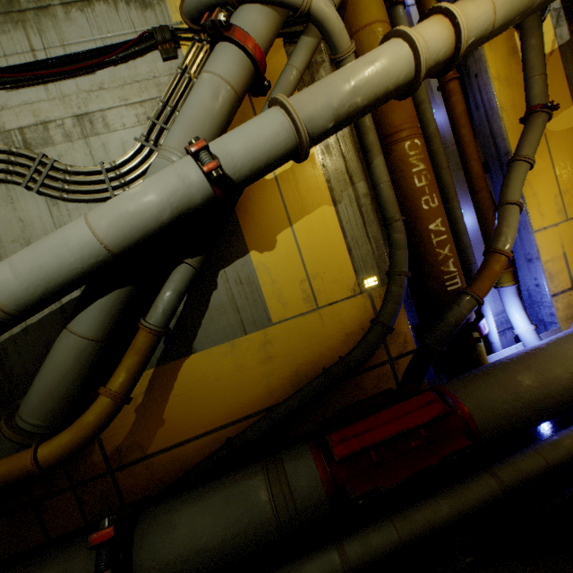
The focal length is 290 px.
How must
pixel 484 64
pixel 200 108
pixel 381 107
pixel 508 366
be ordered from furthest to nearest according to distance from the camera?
pixel 484 64 → pixel 381 107 → pixel 508 366 → pixel 200 108

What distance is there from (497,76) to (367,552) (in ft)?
20.5

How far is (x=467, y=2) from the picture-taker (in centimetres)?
294

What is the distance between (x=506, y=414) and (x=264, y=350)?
9.03ft

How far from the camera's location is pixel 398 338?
414 cm

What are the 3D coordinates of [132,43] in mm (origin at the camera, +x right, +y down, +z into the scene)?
(-1869, -2941, 3467)

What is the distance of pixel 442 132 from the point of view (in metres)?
4.71

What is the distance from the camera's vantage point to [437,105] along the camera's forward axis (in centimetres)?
469

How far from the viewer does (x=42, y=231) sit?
343 cm

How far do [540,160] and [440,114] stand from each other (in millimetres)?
1686

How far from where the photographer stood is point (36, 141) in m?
3.41

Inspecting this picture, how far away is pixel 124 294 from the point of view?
294cm

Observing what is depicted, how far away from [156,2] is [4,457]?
17.3ft

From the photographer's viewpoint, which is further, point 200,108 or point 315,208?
point 315,208

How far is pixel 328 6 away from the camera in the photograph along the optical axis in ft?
10.3

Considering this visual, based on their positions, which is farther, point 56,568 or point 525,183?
point 525,183

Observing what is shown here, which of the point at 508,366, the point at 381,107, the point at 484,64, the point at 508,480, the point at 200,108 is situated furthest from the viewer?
the point at 484,64

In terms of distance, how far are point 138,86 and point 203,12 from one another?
1.15 m

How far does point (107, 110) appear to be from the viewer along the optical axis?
11.6 feet

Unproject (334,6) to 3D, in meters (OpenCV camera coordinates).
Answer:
(0.60, -3.49, 3.58)

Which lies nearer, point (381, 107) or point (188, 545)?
point (188, 545)

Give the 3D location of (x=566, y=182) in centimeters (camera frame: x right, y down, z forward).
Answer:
(445, -166, 455)

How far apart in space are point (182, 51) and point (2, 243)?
3.22 meters
